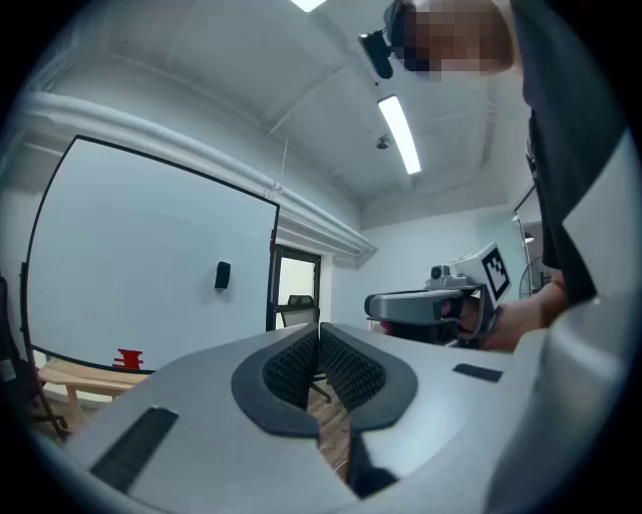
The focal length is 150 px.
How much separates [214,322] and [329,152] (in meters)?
2.82

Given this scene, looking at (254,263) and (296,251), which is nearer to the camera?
(254,263)

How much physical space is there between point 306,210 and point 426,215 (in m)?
2.66

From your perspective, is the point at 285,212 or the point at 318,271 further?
the point at 318,271

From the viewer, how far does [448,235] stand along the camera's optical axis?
2.43 meters

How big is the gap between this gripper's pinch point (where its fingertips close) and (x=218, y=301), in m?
0.69

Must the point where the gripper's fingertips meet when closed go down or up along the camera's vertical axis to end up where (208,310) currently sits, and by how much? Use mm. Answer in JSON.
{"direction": "down", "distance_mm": 192}

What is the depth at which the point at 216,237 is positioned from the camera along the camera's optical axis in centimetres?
62.3

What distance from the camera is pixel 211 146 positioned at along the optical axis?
1144 mm

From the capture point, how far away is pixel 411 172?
1.96 m

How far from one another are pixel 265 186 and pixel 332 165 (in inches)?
76.92

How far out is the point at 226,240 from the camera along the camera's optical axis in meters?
0.66

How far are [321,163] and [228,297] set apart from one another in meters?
2.77

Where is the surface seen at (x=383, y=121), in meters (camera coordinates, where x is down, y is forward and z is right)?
(-1.942, 1.695, 0.918)

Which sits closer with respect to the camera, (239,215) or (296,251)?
(239,215)

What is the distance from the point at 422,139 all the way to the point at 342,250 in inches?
99.38

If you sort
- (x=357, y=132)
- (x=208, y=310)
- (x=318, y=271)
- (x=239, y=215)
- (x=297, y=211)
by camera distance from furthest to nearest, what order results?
(x=318, y=271), (x=357, y=132), (x=297, y=211), (x=239, y=215), (x=208, y=310)

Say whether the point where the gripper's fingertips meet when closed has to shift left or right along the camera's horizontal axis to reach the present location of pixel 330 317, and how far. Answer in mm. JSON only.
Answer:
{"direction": "right", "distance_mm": 158}

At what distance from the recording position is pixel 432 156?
2204 millimetres

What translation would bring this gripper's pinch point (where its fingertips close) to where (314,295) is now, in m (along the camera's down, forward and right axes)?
(0.714, 2.649, -0.128)

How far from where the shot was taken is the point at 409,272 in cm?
275.2

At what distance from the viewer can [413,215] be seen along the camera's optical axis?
2.94 m

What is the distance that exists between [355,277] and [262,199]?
2.89 metres

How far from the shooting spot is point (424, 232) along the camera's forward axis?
2.73m

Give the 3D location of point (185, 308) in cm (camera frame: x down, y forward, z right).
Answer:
(22.2, 47.7, -55.7)

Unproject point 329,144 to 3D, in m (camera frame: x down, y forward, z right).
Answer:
(-1.831, 2.175, 0.143)

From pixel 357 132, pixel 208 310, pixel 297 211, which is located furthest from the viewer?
pixel 357 132
